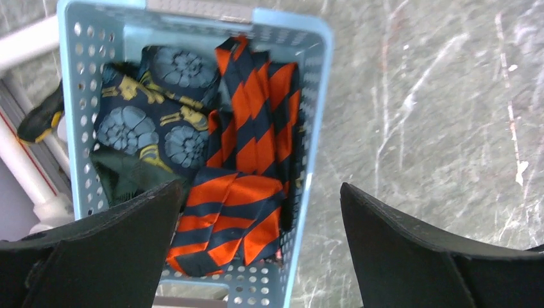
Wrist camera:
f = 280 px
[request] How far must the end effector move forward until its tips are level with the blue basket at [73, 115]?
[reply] 8.6 centimetres
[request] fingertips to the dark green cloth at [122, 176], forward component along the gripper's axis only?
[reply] 6.9 centimetres
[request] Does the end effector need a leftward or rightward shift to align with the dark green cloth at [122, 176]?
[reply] left
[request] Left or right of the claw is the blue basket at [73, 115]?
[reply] left
